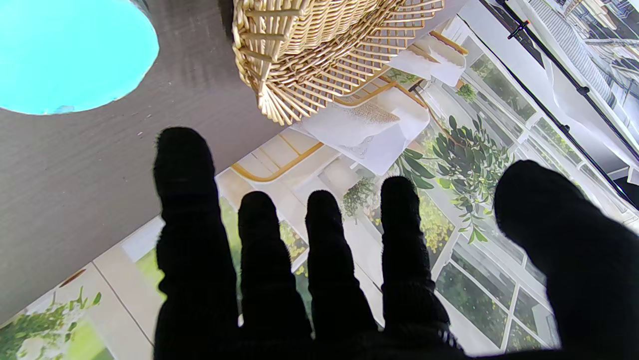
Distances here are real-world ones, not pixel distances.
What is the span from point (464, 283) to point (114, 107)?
69.0cm

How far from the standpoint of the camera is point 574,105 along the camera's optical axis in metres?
1.90

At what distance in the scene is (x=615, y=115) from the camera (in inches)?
74.20

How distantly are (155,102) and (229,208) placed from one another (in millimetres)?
290

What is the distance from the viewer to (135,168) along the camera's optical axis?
30.2cm

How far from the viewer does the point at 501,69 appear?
128.1 cm

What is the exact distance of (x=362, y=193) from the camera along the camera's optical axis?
580 mm

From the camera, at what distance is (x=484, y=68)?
1194mm

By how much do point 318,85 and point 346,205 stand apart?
0.29 m

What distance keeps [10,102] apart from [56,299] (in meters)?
0.41

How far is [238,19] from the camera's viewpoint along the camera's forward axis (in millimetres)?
184

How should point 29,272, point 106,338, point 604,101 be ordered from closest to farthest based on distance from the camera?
1. point 29,272
2. point 106,338
3. point 604,101

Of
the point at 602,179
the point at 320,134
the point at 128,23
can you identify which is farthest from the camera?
the point at 602,179

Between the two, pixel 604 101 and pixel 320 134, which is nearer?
pixel 320 134

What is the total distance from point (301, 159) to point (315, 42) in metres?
0.29

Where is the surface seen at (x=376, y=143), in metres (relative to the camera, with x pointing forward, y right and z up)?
(0.635, 0.120, 0.078)

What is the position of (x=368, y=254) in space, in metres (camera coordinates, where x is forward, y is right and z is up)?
(0.537, 0.086, -0.153)

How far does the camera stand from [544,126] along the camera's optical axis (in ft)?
4.06

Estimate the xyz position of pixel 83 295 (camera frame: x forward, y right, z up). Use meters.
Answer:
(0.401, -0.360, -0.177)

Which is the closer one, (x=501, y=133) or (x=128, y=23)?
(x=128, y=23)

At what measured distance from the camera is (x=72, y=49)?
14.0 centimetres

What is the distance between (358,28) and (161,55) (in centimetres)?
25.2
